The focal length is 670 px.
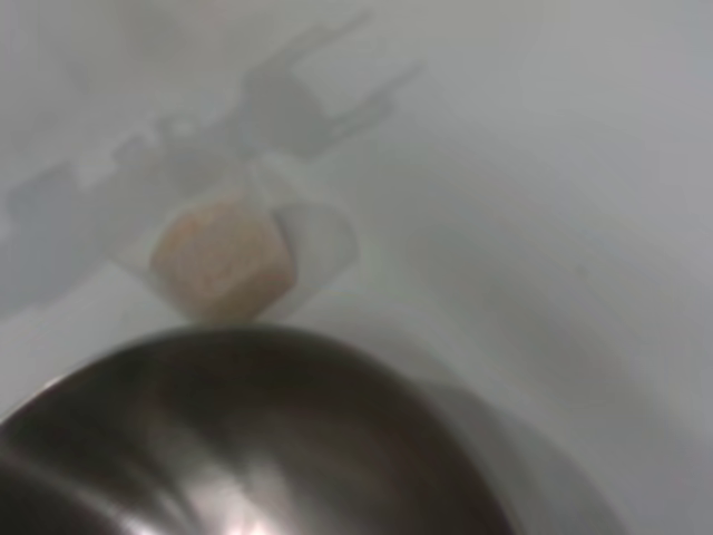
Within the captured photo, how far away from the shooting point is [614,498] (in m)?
0.260

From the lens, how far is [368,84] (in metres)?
0.392

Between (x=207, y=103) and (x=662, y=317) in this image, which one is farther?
(x=207, y=103)

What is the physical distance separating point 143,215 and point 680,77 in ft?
0.972

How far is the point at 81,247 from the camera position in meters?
0.383

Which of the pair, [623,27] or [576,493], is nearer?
[576,493]

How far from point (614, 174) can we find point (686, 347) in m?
0.091

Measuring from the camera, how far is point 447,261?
12.80 inches

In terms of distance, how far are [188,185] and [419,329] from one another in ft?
0.541

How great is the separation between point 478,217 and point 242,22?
0.221m

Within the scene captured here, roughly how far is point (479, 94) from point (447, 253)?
0.101 metres

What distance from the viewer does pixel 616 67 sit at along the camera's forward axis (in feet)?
1.178

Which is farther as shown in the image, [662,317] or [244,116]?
[244,116]

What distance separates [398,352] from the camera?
30.7cm

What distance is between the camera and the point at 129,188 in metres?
0.397

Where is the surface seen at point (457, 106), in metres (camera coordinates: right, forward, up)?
(0.051, 0.370, 0.089)

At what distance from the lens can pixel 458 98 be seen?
373 millimetres

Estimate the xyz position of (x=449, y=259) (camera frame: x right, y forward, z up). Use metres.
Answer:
(0.041, 0.325, 0.005)

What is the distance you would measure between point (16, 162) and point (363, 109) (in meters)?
0.225

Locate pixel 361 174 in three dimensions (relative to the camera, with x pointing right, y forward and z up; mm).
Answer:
(-1, 362, 51)

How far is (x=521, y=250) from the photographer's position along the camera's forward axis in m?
0.319
